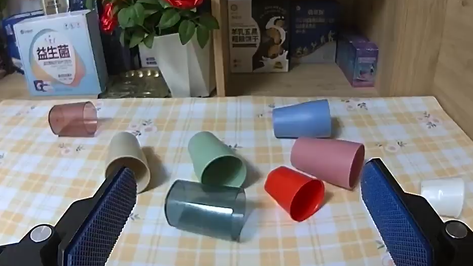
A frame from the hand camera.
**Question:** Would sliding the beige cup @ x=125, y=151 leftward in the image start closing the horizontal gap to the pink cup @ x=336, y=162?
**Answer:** no

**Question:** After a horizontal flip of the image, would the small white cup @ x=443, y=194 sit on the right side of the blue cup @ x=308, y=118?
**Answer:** no

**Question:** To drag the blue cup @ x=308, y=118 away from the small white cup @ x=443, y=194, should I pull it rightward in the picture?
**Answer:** no

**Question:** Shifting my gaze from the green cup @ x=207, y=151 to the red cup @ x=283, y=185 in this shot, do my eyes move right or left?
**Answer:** right

